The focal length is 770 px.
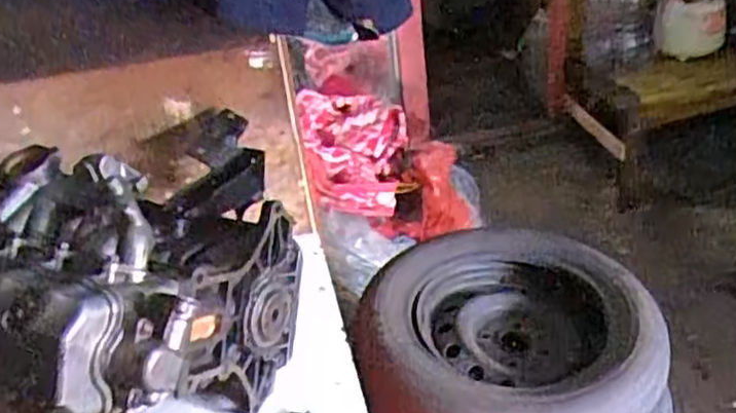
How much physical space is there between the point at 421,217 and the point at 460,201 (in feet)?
0.379

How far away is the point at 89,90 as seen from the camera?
1.110 metres

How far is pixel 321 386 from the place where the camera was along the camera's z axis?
1024mm

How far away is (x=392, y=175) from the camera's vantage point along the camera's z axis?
215.4cm

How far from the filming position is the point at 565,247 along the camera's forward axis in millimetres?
1354

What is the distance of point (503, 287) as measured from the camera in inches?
54.53

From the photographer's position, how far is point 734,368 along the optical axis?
5.340 ft

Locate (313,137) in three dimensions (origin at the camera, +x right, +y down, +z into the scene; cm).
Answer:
(-15.4, -19.4, 217.0)

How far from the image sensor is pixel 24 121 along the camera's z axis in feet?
3.720

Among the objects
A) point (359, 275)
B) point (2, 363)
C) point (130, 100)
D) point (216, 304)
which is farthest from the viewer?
point (359, 275)

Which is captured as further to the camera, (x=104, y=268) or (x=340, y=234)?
(x=340, y=234)

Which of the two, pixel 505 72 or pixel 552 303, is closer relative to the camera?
pixel 552 303

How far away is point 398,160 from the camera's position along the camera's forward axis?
2168 millimetres

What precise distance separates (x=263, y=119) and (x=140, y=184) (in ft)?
1.043

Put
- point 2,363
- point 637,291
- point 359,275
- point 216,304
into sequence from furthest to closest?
point 359,275 → point 637,291 → point 216,304 → point 2,363

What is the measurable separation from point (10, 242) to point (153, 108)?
0.358 m

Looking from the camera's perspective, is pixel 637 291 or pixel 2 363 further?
pixel 637 291

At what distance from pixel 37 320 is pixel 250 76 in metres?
0.533

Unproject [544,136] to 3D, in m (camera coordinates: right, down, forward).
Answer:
(0.518, -0.206, 2.265)

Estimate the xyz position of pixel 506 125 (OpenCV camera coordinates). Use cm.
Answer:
(42.5, -24.8, 237.4)

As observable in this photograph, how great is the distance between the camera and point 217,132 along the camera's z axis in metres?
1.109

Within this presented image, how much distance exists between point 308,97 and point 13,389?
1622mm

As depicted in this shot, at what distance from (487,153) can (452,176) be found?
0.184 meters
